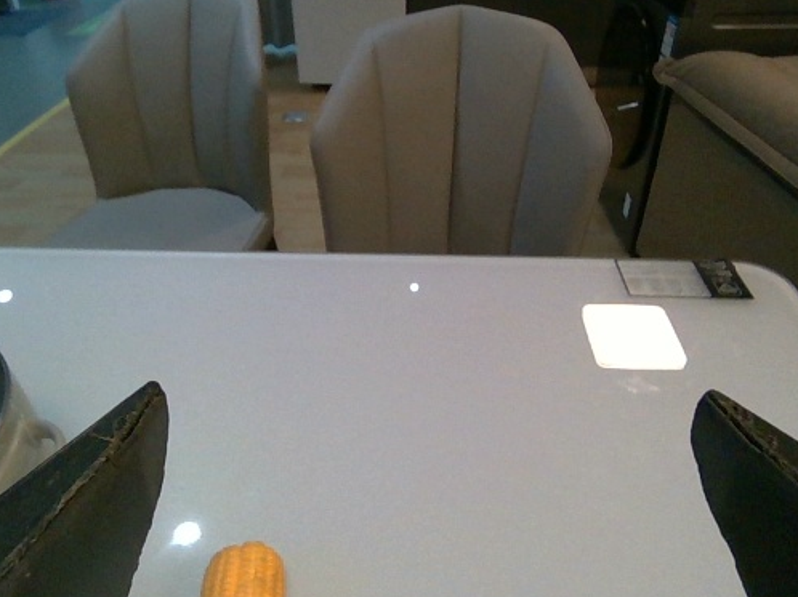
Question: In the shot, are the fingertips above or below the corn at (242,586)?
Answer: above

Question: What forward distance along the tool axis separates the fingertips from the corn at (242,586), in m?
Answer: 0.154m

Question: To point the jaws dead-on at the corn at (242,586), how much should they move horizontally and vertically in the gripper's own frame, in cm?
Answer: 8.8cm left, 28.3cm down

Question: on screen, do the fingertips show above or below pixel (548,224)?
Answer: below

